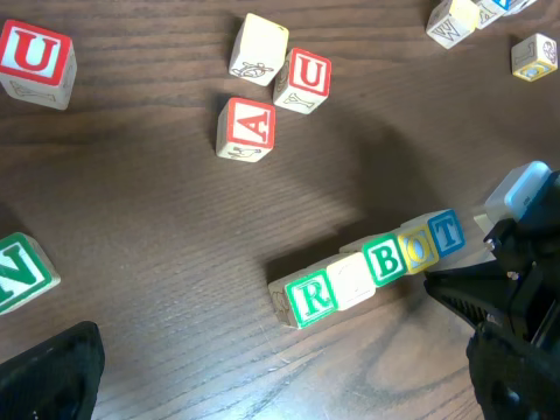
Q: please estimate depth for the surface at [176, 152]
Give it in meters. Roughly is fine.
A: 0.24
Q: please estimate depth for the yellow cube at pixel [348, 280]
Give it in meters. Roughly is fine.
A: 0.24
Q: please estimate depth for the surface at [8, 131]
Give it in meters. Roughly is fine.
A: 0.21
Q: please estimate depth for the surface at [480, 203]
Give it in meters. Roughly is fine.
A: 0.20
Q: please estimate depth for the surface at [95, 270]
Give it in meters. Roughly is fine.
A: 0.22
